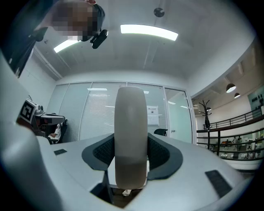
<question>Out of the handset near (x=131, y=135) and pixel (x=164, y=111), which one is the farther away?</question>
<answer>pixel (x=164, y=111)</answer>
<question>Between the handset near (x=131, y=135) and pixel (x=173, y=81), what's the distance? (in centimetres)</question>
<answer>232.6</answer>
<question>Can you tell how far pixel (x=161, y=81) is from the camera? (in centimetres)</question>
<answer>174.2</answer>
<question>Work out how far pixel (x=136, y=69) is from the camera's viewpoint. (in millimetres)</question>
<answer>1851</answer>
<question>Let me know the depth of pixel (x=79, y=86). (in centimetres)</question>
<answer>162.2</answer>
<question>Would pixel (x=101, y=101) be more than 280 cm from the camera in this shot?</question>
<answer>No.</answer>
